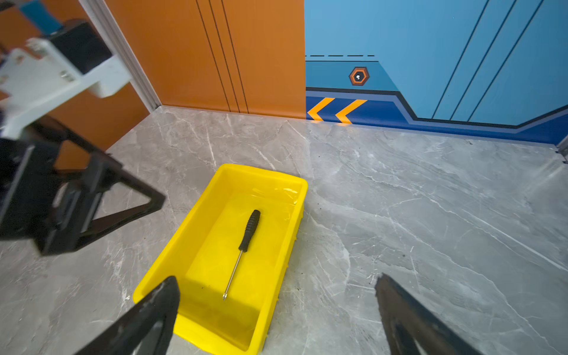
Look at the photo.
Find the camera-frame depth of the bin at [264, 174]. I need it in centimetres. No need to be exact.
Approx. 37 centimetres.
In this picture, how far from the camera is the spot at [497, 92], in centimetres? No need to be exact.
Approx. 42 centimetres.
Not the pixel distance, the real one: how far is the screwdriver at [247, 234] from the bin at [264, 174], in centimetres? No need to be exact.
Approx. 10 centimetres.
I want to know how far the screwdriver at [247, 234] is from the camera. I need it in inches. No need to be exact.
Approx. 14 inches.
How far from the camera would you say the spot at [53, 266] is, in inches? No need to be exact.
Approx. 15 inches.
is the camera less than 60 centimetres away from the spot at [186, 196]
Yes.
